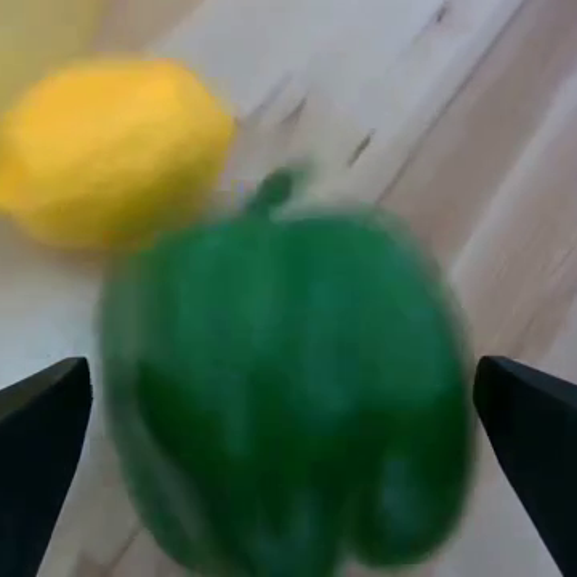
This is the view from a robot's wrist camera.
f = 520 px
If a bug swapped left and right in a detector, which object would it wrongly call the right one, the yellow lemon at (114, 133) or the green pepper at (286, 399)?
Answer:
The yellow lemon
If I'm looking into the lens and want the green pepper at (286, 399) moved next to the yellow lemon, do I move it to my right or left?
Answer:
Right
